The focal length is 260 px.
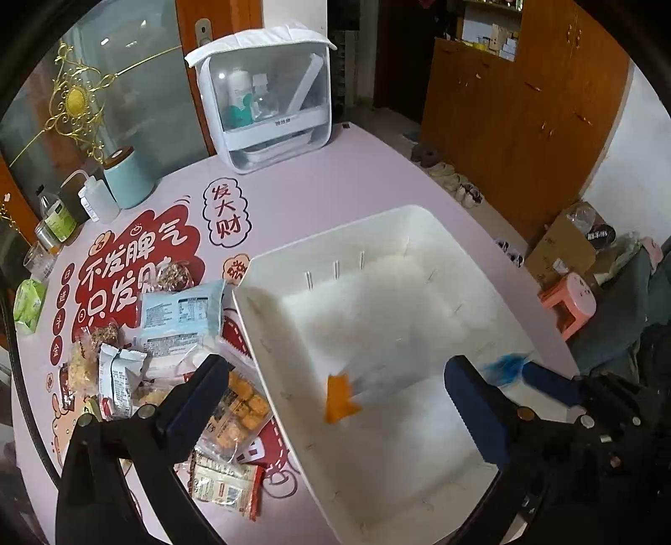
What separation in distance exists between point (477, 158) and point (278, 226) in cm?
175.4

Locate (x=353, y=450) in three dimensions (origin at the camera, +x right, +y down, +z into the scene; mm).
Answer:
(20, 171, 225)

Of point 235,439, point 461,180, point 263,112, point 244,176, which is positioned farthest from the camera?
point 461,180

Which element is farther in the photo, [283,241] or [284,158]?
[284,158]

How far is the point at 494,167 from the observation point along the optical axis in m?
1.387

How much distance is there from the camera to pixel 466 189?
1.528 m

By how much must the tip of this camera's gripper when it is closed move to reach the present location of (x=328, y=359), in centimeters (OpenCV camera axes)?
(-0.5, 5.2, 15.6)

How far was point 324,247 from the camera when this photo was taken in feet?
0.955

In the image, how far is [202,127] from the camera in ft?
1.681

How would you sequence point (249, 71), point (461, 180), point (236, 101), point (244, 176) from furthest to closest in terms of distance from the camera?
point (461, 180), point (244, 176), point (236, 101), point (249, 71)

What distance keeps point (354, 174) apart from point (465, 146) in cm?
159.9

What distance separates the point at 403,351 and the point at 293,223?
0.859ft

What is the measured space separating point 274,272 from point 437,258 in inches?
7.91

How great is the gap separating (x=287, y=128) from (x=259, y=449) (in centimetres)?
53.3

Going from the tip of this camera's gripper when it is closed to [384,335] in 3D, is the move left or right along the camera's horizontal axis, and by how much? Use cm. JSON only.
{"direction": "right", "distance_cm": 6.2}

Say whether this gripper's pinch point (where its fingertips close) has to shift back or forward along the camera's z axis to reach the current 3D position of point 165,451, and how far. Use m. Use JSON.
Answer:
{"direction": "back", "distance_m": 0.077}

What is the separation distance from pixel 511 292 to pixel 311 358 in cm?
31.4

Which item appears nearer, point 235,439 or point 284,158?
point 235,439

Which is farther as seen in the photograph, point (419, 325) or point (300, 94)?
point (300, 94)

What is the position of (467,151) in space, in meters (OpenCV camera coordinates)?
(0.984, -0.973, 1.533)

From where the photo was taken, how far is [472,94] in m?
1.215

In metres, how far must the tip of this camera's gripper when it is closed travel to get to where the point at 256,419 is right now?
0.153

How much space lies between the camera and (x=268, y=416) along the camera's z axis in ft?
0.749

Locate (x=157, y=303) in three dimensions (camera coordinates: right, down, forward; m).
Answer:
(-0.238, 0.026, 0.291)

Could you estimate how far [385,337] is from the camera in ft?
0.988

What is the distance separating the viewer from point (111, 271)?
0.362 metres

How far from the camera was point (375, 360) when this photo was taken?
28.5cm
